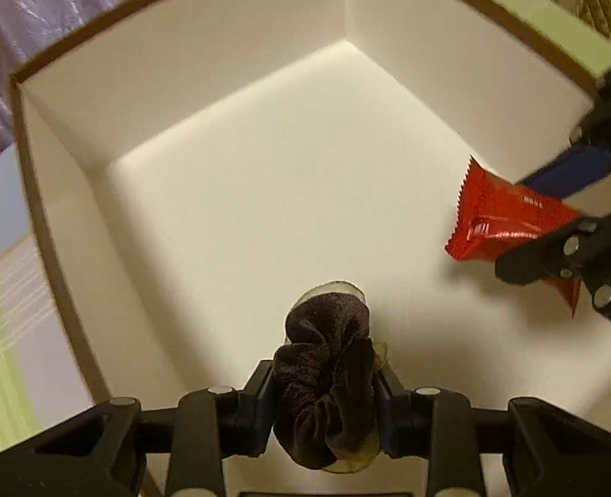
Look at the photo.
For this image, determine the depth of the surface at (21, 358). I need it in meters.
About 0.25 meters.
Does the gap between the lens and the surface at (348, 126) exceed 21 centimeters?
yes
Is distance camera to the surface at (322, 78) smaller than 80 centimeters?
yes
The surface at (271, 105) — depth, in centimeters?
Somewhere near 32 centimeters.
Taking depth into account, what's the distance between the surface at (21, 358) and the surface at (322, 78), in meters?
About 0.30 meters, straight-line.
